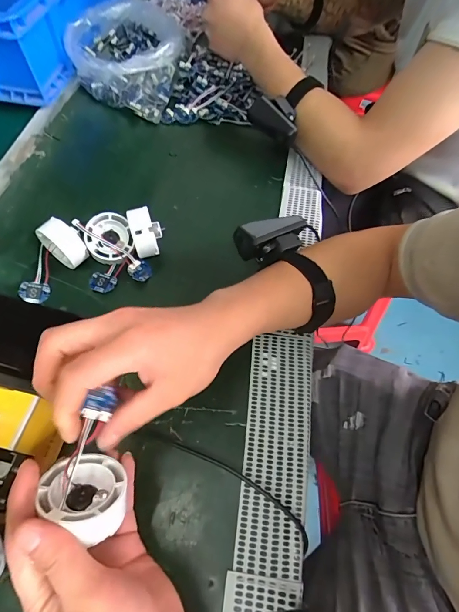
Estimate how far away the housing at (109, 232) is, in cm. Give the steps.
Edge pixels: (108, 211), (108, 265)
Real size ≈ 6.1 cm
Size in the image = 265 − 211 = 54 px
Focal length ≈ 350 px
Depth = focal length × real size ÷ size in the image = 350 × 6.1 ÷ 54 = 39.5 cm
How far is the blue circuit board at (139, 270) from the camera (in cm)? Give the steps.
Edge pixels: (127, 271), (151, 271)
Real size ≈ 2.8 cm
Size in the image = 151 − 127 = 24 px
Depth = focal length × real size ÷ size in the image = 350 × 2.8 ÷ 24 = 40.8 cm
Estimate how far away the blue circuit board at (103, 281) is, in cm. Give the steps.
Edge pixels: (89, 283), (117, 283)
Real size ≈ 3.2 cm
Size in the image = 117 − 89 = 28 px
Depth = focal length × real size ÷ size in the image = 350 × 3.2 ÷ 28 = 40.0 cm
